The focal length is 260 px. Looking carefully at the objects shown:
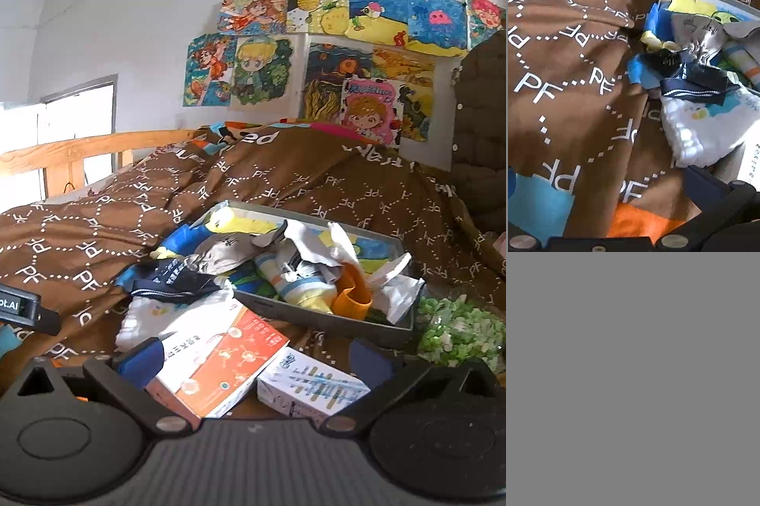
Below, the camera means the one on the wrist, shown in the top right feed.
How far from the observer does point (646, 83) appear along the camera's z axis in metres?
0.28

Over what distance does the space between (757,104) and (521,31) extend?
0.26 m

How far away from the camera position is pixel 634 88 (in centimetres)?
27.3

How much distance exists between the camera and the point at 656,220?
0.20 metres

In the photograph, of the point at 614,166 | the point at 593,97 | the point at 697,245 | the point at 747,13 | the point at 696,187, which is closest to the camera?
the point at 697,245

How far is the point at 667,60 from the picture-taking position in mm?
294

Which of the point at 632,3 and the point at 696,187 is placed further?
the point at 632,3

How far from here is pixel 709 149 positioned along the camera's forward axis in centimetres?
23.4

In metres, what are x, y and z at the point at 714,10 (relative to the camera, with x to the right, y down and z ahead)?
(0.171, -0.229, 0.475)

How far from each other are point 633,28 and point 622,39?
0.04m

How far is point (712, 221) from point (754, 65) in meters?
0.36

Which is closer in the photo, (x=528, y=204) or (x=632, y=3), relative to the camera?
(x=528, y=204)

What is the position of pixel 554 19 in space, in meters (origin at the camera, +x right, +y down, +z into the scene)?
(-0.082, -0.112, 0.247)

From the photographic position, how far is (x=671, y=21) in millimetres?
398

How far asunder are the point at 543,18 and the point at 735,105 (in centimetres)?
22.6

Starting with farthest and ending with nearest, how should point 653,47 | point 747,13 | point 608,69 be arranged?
1. point 747,13
2. point 653,47
3. point 608,69

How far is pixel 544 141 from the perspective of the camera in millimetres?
193

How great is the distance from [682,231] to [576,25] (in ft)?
0.86

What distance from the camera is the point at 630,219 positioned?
189mm

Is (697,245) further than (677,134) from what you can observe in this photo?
No

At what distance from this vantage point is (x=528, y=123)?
0.595 ft

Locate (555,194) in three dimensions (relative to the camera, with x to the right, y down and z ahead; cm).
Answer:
(-5.4, 5.0, 17.4)

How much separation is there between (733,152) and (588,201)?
145mm
